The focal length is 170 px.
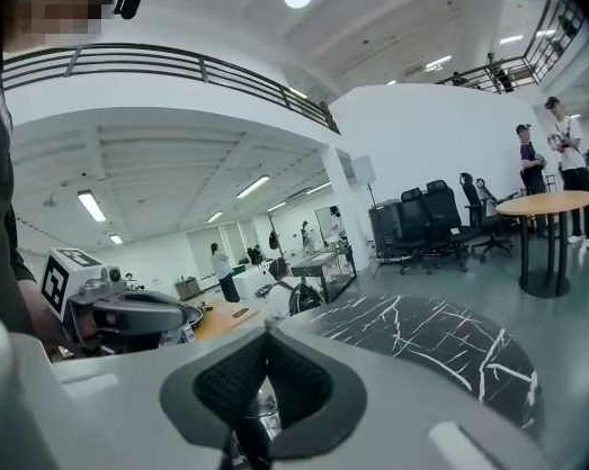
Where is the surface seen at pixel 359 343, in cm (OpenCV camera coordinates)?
(19.0, 30.1, 41.8)

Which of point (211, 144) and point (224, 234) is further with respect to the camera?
point (224, 234)

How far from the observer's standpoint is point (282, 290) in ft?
5.149

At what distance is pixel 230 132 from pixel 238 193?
87.58 inches

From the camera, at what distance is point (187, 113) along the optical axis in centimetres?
125.6

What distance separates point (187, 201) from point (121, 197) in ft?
5.646

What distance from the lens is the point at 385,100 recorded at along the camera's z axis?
2897 millimetres

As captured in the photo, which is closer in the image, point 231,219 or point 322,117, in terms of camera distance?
point 322,117

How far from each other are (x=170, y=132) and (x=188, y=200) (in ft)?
8.428

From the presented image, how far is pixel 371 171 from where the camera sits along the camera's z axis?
2.385 m

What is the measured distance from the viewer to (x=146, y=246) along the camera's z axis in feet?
13.578

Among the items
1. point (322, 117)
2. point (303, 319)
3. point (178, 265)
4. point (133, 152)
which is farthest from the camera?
point (178, 265)

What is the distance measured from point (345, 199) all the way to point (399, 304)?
8.891 feet

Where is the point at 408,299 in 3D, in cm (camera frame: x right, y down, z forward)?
(41.5, 22.6, 54.1)

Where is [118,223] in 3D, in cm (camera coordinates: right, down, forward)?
(-433.9, -36.5, 297.1)

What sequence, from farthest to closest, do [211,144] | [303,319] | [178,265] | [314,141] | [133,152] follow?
[178,265]
[314,141]
[211,144]
[133,152]
[303,319]

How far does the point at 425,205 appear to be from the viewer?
2236 millimetres

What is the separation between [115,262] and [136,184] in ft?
11.038

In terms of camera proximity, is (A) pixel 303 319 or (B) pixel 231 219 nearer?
(A) pixel 303 319

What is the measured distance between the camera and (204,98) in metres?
1.385

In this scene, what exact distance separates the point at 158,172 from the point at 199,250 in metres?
3.102

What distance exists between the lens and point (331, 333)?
504mm

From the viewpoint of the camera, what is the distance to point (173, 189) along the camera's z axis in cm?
297.3
